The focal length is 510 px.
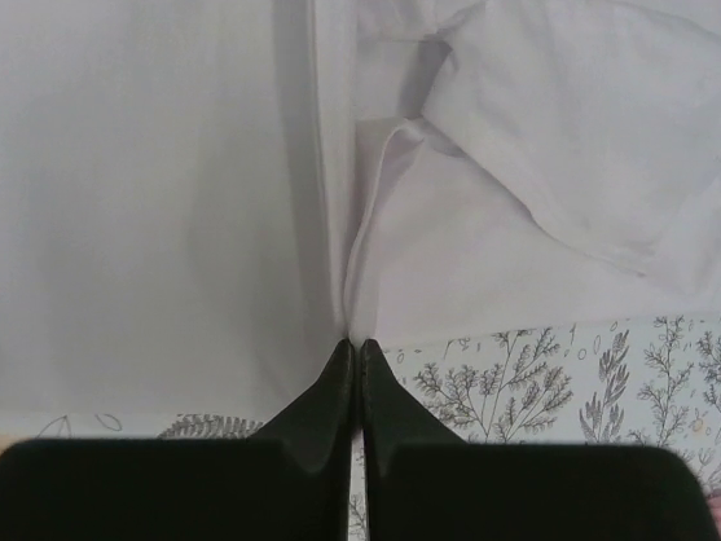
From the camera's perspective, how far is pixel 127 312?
0.201 meters

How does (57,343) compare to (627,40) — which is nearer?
(57,343)

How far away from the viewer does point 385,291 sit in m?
0.241

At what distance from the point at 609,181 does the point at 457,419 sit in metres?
0.148

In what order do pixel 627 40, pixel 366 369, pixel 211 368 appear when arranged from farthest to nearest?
pixel 627 40 > pixel 211 368 > pixel 366 369

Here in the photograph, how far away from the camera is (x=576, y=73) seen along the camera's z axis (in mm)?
238

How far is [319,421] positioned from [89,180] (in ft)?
0.489

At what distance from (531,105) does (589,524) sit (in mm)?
229

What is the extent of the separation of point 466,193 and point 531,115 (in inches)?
1.77

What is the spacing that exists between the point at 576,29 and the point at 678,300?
0.178 m

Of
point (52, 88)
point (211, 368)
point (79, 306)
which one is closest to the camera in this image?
point (52, 88)

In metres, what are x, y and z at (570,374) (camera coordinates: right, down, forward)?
(0.122, 0.061, 0.294)

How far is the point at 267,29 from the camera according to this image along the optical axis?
0.193 metres

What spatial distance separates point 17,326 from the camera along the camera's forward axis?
191 millimetres

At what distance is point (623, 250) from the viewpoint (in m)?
0.279

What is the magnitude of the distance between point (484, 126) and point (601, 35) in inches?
3.09

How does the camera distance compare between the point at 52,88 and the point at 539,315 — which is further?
the point at 539,315

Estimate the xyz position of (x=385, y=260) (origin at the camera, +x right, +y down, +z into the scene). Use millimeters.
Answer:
(11, -4, 237)

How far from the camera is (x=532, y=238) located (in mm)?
263

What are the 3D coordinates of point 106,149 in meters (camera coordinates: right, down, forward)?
(-0.092, -0.044, 0.184)

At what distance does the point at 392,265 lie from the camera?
0.786ft

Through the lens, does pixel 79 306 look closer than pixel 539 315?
Yes

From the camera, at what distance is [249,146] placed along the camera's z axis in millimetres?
200
